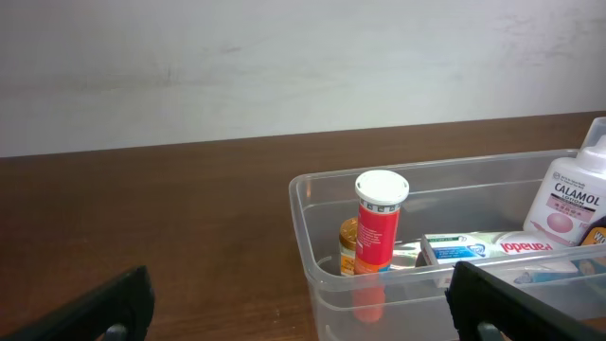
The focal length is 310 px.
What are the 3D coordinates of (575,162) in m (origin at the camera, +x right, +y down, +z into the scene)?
(0.267, -0.009, 0.299)

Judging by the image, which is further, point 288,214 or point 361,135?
point 361,135

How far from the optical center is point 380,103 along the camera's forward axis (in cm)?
63.9

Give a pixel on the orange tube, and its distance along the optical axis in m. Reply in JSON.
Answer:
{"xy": [378, 227], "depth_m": 0.204}

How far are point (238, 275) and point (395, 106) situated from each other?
1.584 ft

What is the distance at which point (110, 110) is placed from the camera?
1.863 ft

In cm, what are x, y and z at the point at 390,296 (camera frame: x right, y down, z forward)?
(5.7, 8.2, 20.2)

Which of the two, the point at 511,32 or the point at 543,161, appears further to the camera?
the point at 511,32

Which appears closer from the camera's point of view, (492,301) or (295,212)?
(492,301)

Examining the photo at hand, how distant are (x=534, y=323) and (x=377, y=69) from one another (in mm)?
596

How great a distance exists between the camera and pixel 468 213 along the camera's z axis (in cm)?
34.7

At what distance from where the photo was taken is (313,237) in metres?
0.325

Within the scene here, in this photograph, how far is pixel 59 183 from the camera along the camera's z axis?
0.492 meters

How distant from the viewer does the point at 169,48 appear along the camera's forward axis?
0.534m

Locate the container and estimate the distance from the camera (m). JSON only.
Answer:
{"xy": [312, 260], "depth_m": 0.210}

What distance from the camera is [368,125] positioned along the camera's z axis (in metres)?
0.660

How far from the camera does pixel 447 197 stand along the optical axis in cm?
33.2

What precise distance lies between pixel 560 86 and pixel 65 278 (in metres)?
0.946

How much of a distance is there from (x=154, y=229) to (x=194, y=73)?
305 mm

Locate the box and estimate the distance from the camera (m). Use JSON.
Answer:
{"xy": [454, 248], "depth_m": 0.304}
